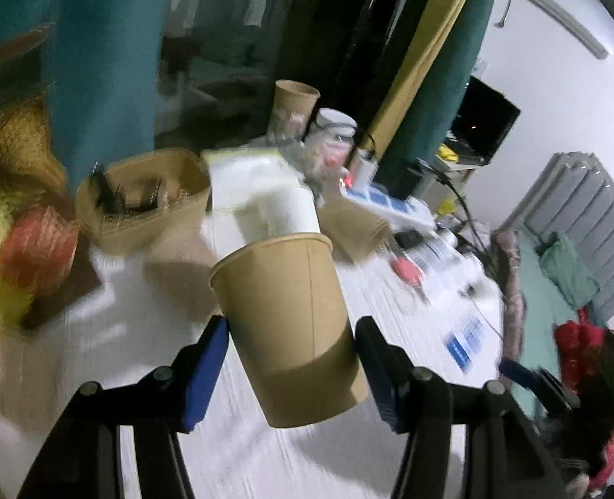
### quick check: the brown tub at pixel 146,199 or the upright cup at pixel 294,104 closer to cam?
The brown tub.

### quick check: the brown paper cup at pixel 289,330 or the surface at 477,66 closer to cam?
The brown paper cup at pixel 289,330.

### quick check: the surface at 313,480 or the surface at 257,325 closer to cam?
The surface at 257,325.

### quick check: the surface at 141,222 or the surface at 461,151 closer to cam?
The surface at 141,222.

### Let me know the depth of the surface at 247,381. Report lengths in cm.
About 22.6 centimeters.

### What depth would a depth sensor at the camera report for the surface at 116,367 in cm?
About 18.5 centimeters.

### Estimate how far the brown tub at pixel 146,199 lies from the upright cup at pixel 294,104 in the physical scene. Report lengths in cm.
About 27.1 centimeters.

